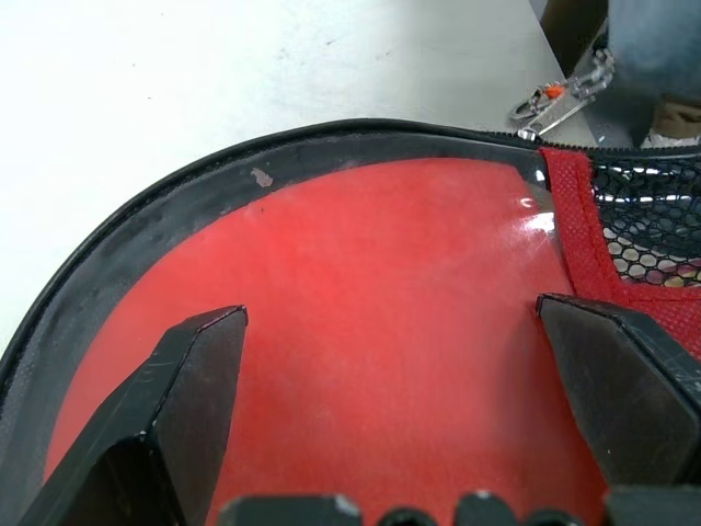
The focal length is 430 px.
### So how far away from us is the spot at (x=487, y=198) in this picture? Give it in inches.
4.8 inches

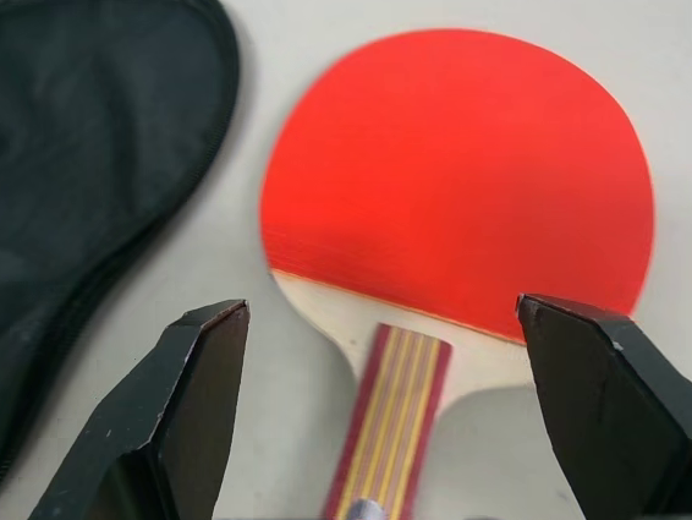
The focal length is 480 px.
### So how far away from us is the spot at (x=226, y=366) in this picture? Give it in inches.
3.3 inches

